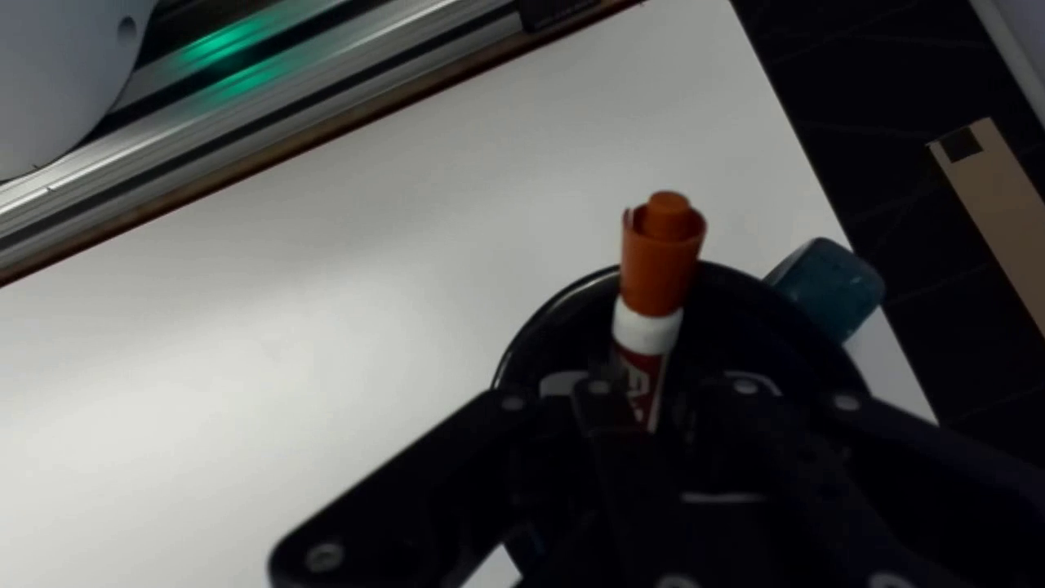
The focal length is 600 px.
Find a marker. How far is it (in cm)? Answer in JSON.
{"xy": [665, 227], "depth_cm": 13.3}
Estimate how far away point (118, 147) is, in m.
0.26
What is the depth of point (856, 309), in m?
0.19
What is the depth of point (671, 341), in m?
0.15
